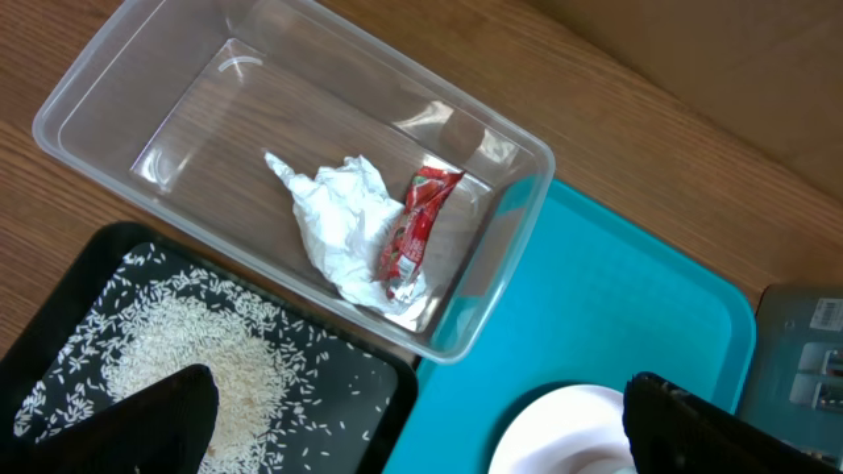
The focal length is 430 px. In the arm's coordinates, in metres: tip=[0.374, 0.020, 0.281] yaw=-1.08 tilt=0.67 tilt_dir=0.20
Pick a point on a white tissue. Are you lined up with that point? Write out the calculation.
White tissue: at (347, 211)
Where the gripper would land if lowered vertically: (348, 336)
Offset right in the picture ≈ -0.007 m
Offset up in the picture ≈ 0.100 m
Picture right, in the arm's axes = (cos(yaw), sin(yaw)) = (cos(-1.08), sin(-1.08)) = (0.471, -0.882)
Picture up, in the arm's axes = (-sin(yaw), cos(yaw)) = (0.882, 0.471)
Move = offset right × picture right + offset up × picture up = -0.007 × (0.471, -0.882) + 0.100 × (0.882, 0.471) = (0.085, 0.053) m
Target = tip + move = (0.374, 0.020) + (0.085, 0.053) = (0.459, 0.073) m
Distance to move = √(0.085² + 0.053²) = 0.100 m
Lined up (within 0.02 m)? 0.100 ≥ 0.02, so no
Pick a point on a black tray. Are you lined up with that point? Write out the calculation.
Black tray: at (77, 295)
Where the gripper would land if lowered vertically: (348, 336)
Offset right in the picture ≈ -0.208 m
Offset up in the picture ≈ 0.029 m
Picture right, in the arm's axes = (cos(yaw), sin(yaw)) = (cos(-1.08), sin(-1.08)) = (0.471, -0.882)
Picture up, in the arm's axes = (-sin(yaw), cos(yaw)) = (0.882, 0.471)
Move = offset right × picture right + offset up × picture up = -0.208 × (0.471, -0.882) + 0.029 × (0.882, 0.471) = (-0.072, 0.197) m
Target = tip + move = (0.374, 0.020) + (-0.072, 0.197) = (0.302, 0.217) m
Distance to move = √((-0.072)² + 0.197²) = 0.210 m
Lined up (within 0.02 m)? 0.210 ≥ 0.02, so no
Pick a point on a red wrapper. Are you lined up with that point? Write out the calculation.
Red wrapper: at (435, 182)
Where the gripper would land if lowered vertically: (348, 336)
Offset right in the picture ≈ 0.072 m
Offset up in the picture ≈ 0.139 m
Picture right, in the arm's axes = (cos(yaw), sin(yaw)) = (cos(-1.08), sin(-1.08)) = (0.471, -0.882)
Picture up, in the arm's axes = (-sin(yaw), cos(yaw)) = (0.882, 0.471)
Move = offset right × picture right + offset up × picture up = 0.072 × (0.471, -0.882) + 0.139 × (0.882, 0.471) = (0.157, 0.002) m
Target = tip + move = (0.374, 0.020) + (0.157, 0.002) = (0.531, 0.022) m
Distance to move = √(0.157² + 0.002²) = 0.157 m
Lined up (within 0.02 m)? 0.157 ≥ 0.02, so no
